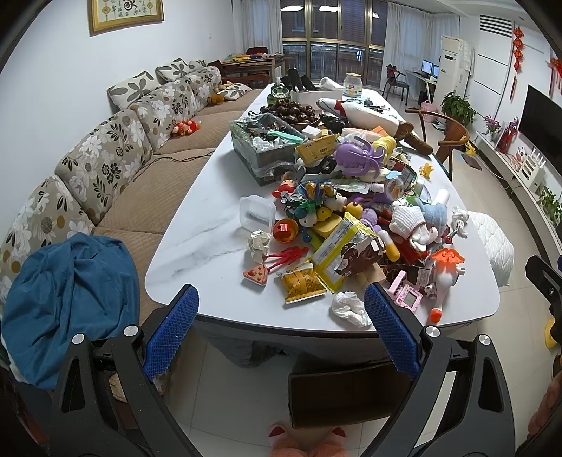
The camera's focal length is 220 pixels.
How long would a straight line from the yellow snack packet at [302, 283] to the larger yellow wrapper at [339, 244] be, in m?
0.086 m
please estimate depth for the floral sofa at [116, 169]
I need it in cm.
106.6 cm
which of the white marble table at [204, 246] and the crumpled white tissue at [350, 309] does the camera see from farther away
the white marble table
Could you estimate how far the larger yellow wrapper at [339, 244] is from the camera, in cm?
34.0 cm
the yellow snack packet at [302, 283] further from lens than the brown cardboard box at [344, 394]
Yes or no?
no
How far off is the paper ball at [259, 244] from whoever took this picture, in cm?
35.8 cm
